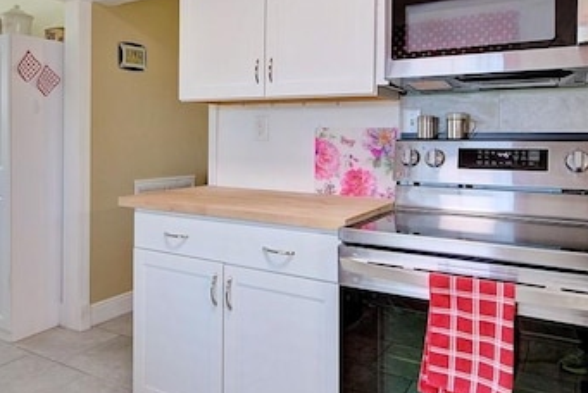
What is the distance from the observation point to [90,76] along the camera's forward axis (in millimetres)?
2977

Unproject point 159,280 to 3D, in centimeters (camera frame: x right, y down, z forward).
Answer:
(-55, 33, 205)

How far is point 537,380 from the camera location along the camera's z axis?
1450 millimetres

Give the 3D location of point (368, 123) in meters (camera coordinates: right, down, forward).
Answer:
(0.30, -0.32, 2.18)

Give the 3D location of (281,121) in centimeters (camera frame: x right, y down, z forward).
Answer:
(-7, -36, 237)

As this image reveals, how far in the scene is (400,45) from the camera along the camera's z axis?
69.2 inches

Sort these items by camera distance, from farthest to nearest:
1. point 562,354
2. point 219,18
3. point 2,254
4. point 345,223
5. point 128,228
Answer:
1. point 128,228
2. point 2,254
3. point 219,18
4. point 345,223
5. point 562,354

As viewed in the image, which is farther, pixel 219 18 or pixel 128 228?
pixel 128 228

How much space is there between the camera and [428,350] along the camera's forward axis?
150 centimetres

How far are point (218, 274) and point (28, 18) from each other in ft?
7.49

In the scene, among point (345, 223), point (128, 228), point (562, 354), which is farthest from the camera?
point (128, 228)

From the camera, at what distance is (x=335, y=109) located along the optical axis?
7.35ft

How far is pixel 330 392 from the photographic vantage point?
1.74 metres

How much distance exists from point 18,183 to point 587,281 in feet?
9.01

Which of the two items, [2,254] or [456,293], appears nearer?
[456,293]

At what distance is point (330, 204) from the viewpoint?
1991mm

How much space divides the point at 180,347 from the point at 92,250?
141cm

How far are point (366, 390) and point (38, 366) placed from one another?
1.83 m

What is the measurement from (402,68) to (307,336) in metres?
0.96

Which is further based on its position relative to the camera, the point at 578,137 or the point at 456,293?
the point at 578,137

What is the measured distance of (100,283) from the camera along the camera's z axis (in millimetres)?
3248

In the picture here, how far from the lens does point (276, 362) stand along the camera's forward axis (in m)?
1.83

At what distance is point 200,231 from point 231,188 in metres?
0.56
